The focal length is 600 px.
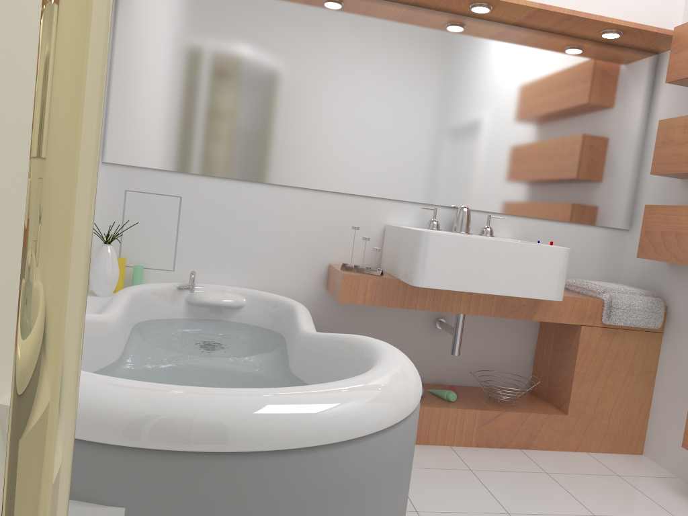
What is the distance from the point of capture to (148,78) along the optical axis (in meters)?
2.55

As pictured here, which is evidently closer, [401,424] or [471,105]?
[401,424]

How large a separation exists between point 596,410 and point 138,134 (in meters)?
2.39

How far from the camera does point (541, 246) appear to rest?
7.81ft

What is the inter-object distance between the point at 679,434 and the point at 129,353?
2.29m

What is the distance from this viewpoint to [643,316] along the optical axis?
8.75ft

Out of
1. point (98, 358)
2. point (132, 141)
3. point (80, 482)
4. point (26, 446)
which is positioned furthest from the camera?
point (132, 141)

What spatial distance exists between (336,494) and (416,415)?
0.29 m

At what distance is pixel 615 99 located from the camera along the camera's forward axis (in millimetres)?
2956

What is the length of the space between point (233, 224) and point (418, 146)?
93 centimetres

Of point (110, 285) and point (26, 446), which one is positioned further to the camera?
point (110, 285)

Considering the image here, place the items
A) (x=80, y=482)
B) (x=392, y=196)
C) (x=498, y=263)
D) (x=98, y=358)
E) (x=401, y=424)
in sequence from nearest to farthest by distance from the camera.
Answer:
(x=80, y=482) < (x=401, y=424) < (x=98, y=358) < (x=498, y=263) < (x=392, y=196)

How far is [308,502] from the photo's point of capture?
38.5 inches

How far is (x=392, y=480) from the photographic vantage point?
114 centimetres

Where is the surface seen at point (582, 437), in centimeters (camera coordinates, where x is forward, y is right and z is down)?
(272, 109, 82)

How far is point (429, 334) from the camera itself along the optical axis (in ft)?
9.56

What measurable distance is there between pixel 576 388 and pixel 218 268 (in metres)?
1.70

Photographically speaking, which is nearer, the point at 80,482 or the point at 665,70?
the point at 80,482

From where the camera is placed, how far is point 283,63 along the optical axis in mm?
2646

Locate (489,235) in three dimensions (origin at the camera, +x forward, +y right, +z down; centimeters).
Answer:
(280, 68, -11)

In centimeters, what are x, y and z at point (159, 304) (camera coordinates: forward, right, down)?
(244, -76, 19)

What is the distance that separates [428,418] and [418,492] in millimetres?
480

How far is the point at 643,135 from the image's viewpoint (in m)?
3.01
